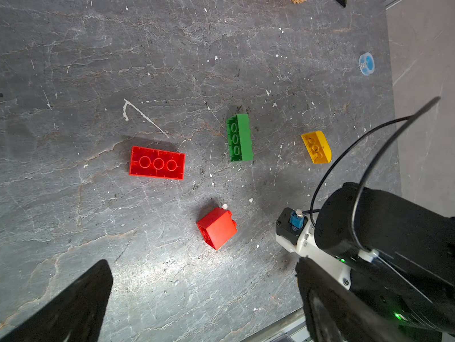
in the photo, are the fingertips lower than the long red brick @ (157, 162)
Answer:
yes
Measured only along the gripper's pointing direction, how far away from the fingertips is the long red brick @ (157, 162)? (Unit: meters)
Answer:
0.145 m
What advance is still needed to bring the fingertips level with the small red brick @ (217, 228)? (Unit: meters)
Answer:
0.123 m
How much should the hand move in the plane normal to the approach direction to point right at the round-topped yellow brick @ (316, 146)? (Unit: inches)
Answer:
right: 8.5 in, then down: 2.0 in
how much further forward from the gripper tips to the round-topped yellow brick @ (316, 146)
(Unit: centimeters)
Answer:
28.1 cm
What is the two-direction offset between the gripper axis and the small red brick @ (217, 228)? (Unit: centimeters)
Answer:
right: 1.6 cm, then down: 9.3 cm
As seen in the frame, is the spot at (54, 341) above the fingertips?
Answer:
no
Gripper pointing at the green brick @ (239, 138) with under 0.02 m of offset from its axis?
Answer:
no
